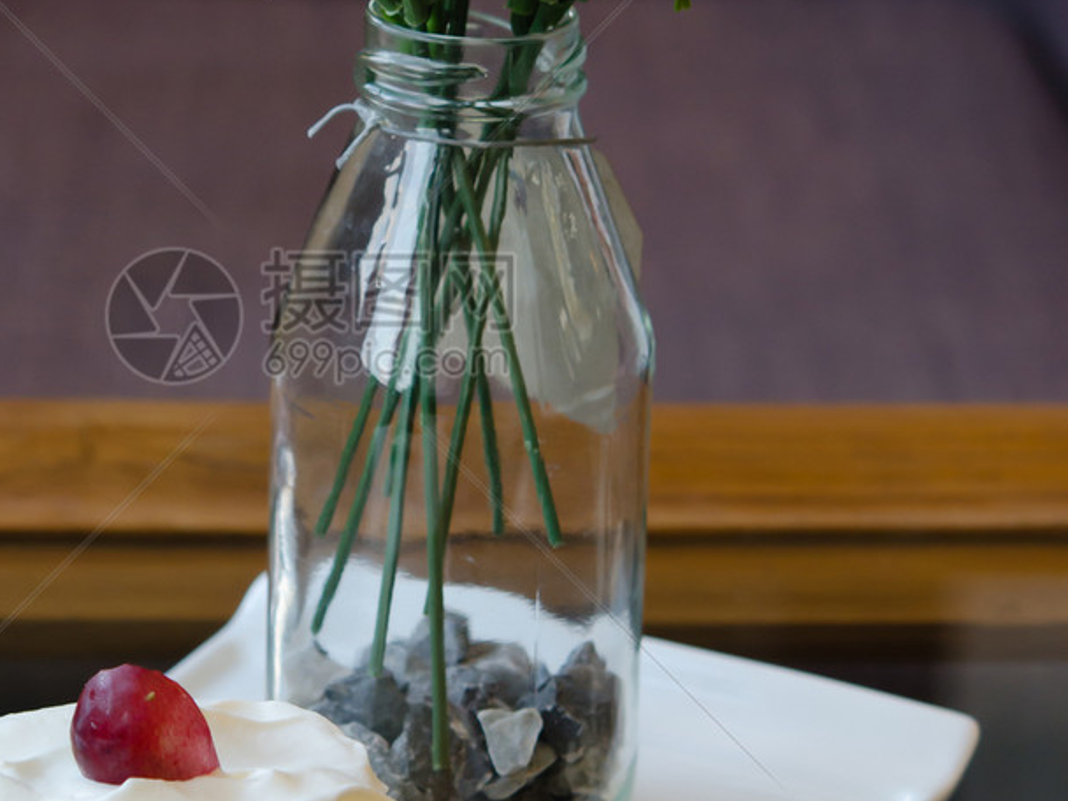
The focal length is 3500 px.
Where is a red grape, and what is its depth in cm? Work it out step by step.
Location: (139, 728)
Endpoints: (74, 715), (213, 745)
Size in pixels = √((213 - 74)² + (745 - 715)²) = 142 px
Actual size ≈ 2.2 cm
Distance = focal length × actual size / size in pixels = 3500 × 2.2 / 142 = 54.2 cm
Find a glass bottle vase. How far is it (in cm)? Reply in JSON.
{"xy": [468, 459], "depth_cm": 61.2}
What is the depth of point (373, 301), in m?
0.61
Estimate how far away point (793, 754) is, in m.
0.68
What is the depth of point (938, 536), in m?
0.77
